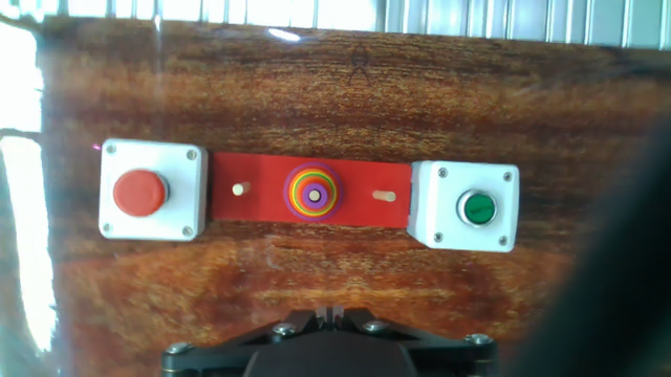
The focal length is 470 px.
Query: Let me know the depth of the surface at (x=257, y=257). In centimetres, please.
Result: About 43.5 cm.
Query: Tell me how far into the scene the surface at (x=245, y=64) sits, measured from the camera. In centimetres, please.
Result: About 42.7 cm.
Query: Tell me how far it is between the surface at (x=176, y=283) and the surface at (x=245, y=64). In centimetres, please.
Result: About 20.7 cm.
Query: Distance between the surface at (x=518, y=106) and the surface at (x=143, y=28) please
In centimetres, please.
Result: About 35.0 cm.
Query: How far does the surface at (x=255, y=93) lie from the point of view of this shot, in centimetres?
Result: About 42.9 cm.
Query: What's the distance to the surface at (x=623, y=28) from the camera position, in centimetres?
Result: About 46.1 cm.
Query: Between the surface at (x=257, y=257) and the surface at (x=623, y=28), how far is it, in centimetres?
Result: About 41.4 cm.
